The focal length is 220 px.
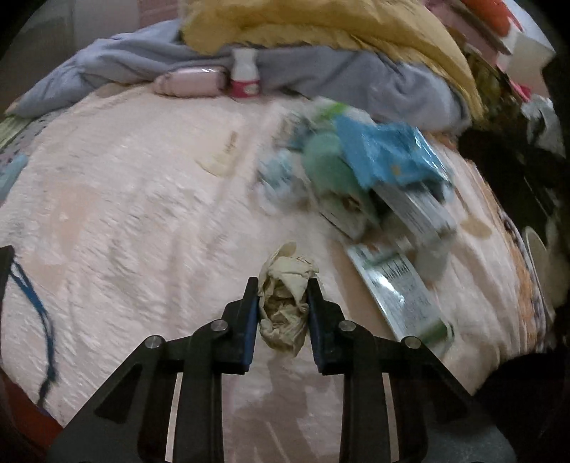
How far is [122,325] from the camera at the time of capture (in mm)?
124

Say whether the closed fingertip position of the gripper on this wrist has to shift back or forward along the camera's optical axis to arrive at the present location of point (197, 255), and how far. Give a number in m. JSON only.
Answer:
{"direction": "forward", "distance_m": 0.041}

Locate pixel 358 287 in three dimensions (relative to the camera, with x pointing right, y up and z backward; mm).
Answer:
(64, -47, -173)

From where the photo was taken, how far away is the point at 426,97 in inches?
10.22

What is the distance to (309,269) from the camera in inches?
4.68

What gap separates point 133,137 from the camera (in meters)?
0.264

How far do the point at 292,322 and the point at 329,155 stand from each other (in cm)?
15.9

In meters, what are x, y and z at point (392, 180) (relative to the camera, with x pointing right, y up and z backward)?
(0.081, 0.037, -0.144)

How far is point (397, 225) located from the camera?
183mm

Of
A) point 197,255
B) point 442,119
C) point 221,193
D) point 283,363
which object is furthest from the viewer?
point 442,119

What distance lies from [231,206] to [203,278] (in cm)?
8.0

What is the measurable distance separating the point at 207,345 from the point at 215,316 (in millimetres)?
83

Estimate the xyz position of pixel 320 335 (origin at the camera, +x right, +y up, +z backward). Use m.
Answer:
(0.015, -0.040, -0.078)

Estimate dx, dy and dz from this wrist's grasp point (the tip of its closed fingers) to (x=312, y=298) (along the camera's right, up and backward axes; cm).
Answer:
(1.5, 0.3, 3.1)

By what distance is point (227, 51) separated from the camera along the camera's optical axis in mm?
309

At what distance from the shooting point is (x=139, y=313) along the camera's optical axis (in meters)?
0.133

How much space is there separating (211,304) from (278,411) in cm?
9.1

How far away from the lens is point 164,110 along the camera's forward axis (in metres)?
0.317

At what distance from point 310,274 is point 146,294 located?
127 millimetres

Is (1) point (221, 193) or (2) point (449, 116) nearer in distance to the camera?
(1) point (221, 193)

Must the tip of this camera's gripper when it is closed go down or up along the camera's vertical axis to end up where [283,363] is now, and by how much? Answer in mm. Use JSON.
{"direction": "down", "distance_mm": 54}

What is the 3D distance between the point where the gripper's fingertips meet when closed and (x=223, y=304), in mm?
50

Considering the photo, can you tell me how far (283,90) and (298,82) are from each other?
4.1 centimetres

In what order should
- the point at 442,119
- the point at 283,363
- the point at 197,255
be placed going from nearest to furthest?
1. the point at 283,363
2. the point at 197,255
3. the point at 442,119

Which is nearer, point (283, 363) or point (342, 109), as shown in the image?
point (283, 363)

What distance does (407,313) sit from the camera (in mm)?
139

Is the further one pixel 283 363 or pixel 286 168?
pixel 286 168
